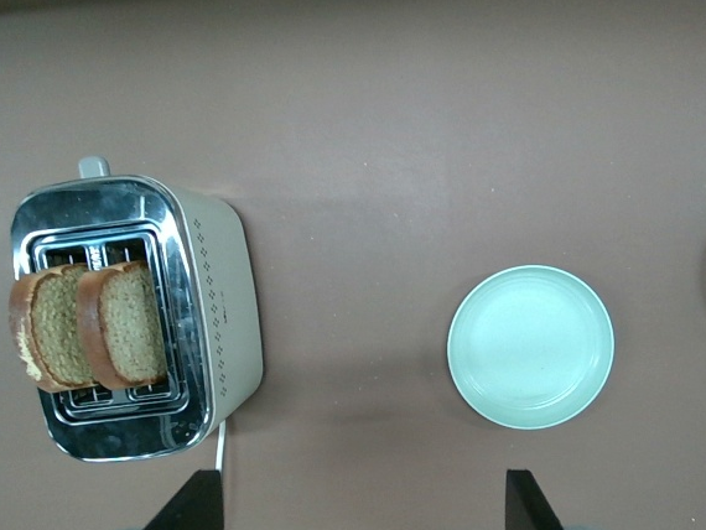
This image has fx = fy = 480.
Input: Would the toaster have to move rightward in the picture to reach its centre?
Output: yes
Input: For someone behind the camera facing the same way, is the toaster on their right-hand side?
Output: no
